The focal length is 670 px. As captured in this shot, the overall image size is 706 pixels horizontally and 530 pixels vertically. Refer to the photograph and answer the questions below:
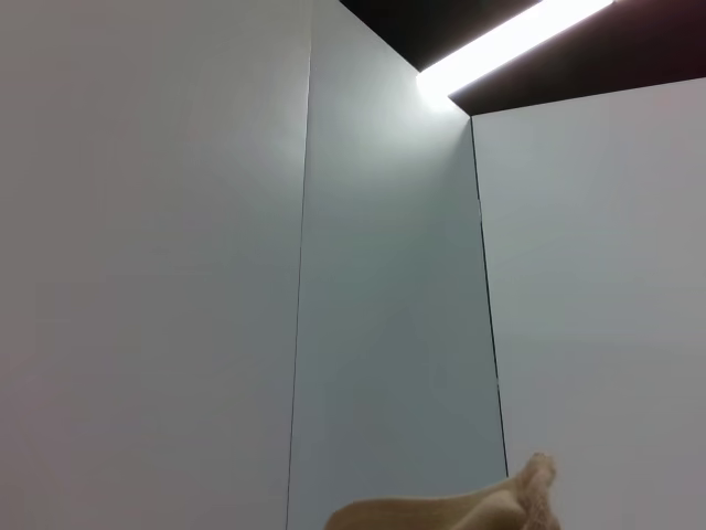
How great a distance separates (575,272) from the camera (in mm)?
1072

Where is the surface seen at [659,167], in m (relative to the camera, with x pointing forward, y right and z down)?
(1.069, 0.493, -0.159)

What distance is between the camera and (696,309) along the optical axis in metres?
0.967

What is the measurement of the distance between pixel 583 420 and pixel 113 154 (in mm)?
747

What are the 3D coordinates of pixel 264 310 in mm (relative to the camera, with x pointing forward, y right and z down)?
(672, -82, 43)

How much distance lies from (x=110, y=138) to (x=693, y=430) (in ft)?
2.684

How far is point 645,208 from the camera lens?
1.055 meters

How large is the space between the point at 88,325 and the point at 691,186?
0.904 m

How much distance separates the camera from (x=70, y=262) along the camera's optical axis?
19.98 inches

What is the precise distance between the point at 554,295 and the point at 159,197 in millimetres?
698

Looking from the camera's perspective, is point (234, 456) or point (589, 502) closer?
point (234, 456)

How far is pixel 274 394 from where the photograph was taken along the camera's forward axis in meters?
0.655

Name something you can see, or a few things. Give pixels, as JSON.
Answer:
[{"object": "ceiling light strip", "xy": [519, 38]}]

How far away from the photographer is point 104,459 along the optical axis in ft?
1.614

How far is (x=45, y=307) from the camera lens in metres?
0.483

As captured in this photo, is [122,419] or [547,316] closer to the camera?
[122,419]

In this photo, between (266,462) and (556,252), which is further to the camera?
(556,252)

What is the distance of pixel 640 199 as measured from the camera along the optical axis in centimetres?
106.5
